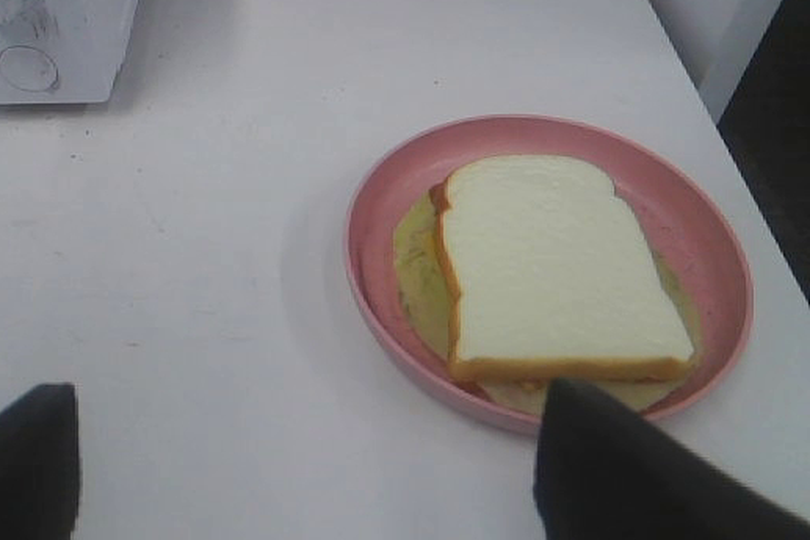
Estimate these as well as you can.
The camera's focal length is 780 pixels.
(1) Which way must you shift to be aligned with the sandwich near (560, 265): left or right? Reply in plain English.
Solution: The sandwich near (560, 265) is positioned to the gripper's right.
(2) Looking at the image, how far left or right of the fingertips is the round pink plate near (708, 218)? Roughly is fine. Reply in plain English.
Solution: Measured sideways from the fingers, the position of the round pink plate near (708, 218) is 23 centimetres to the right.
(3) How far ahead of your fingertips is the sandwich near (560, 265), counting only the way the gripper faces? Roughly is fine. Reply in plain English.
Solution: Along where the gripper points, the separation between its tips and the sandwich near (560, 265) is 25 centimetres.
